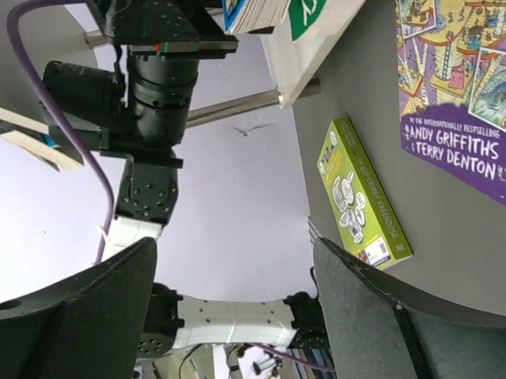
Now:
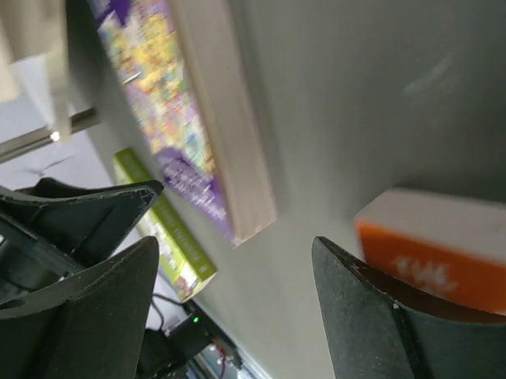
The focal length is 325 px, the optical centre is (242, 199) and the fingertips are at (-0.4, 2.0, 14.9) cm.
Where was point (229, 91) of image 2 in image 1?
out of view
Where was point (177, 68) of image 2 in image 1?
out of view
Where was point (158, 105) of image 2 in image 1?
[449, 58]
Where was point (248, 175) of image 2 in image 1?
out of view
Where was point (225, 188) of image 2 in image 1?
out of view
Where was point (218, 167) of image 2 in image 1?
out of view
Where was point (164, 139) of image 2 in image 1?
[434, 97]
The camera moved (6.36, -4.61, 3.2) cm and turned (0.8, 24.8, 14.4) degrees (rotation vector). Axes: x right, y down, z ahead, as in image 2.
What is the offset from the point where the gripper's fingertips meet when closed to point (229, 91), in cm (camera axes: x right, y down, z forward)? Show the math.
Match in image 1: out of view, so can't triangulate
Estimated depth ≈ 15.9 cm
Right of the camera = (x - centre x) · depth / focal length = (229 - 242) · 15.9 / 325 = -0.6 cm
Down from the camera = (y - centre y) · depth / focal length = (91 - 199) · 15.9 / 325 = -5.3 cm
Offset = (right, down, depth) - fingertips = (-0.6, -5.3, 15.9) - (-0.4, 2.0, 14.9) = (-0.2, -7.3, 1.0) cm
Between the fingers? no
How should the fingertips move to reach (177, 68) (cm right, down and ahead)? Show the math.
Match in image 1: out of view, so can't triangulate
Estimated depth ≈ 15.6 cm
Right of the camera = (x - centre x) · depth / focal length = (177 - 242) · 15.6 / 325 = -3.1 cm
Down from the camera = (y - centre y) · depth / focal length = (68 - 199) · 15.6 / 325 = -6.3 cm
Offset = (right, down, depth) - fingertips = (-3.1, -6.3, 15.6) - (-0.4, 2.0, 14.9) = (-2.7, -8.3, 0.7) cm
Between the fingers? no
